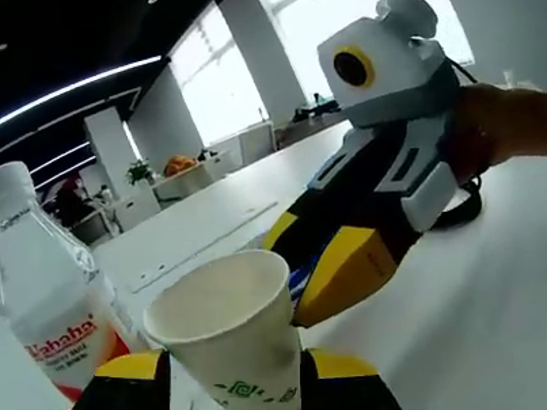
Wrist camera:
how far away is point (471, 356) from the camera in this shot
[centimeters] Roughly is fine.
12 cm from the camera.
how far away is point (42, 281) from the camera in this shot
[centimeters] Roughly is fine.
8 cm from the camera.
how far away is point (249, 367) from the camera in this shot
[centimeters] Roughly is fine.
10 cm from the camera.
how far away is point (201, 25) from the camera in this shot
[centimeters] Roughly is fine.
369 cm from the camera.
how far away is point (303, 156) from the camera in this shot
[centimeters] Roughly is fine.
89 cm from the camera.
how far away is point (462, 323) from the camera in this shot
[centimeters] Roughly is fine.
14 cm from the camera.
